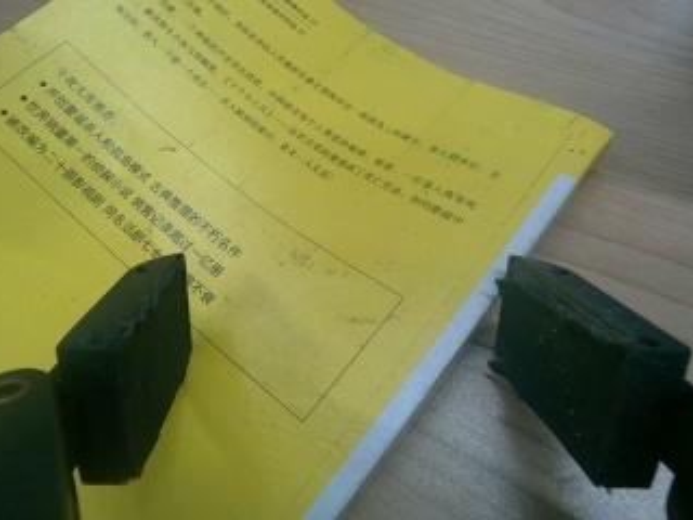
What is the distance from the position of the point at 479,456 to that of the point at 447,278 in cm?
3.7

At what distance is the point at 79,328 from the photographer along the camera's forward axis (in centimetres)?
6.3

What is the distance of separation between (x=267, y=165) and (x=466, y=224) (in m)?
0.049

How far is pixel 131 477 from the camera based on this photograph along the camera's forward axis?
0.063 metres

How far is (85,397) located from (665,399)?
0.077 m

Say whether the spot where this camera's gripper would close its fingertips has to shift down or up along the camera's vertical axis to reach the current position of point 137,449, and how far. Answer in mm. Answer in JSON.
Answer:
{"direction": "down", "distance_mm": 19}

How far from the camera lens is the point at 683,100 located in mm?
146

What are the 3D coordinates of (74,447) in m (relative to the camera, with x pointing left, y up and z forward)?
(0.037, -0.026, 0.061)

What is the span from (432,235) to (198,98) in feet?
0.262

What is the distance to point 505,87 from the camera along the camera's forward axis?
159 mm

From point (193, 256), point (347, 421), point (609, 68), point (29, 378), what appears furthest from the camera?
point (609, 68)

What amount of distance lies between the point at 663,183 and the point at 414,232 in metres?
0.077

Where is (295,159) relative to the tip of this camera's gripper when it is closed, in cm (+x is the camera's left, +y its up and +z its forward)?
(1.1, 3.3, 0.3)

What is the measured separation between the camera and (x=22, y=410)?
0.177 ft

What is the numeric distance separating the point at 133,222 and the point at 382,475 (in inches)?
3.13

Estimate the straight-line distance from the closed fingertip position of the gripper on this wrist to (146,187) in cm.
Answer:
5.6

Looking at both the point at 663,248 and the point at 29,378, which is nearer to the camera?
the point at 29,378

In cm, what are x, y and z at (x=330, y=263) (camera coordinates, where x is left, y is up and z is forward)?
(0.4, -0.1, 9.7)

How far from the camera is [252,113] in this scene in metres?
0.127

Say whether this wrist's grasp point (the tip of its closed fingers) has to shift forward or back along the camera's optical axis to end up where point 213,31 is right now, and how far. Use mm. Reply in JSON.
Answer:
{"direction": "forward", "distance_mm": 32}

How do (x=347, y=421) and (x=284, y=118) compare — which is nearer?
(x=347, y=421)

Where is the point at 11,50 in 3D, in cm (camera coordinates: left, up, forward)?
(9.7, 6.1, 12.7)

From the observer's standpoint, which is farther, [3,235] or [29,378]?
[3,235]

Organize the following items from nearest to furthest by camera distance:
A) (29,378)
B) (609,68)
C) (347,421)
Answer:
(29,378) < (347,421) < (609,68)

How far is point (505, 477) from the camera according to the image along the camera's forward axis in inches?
3.75

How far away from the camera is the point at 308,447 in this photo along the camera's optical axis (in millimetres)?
79

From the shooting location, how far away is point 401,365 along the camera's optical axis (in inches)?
3.46
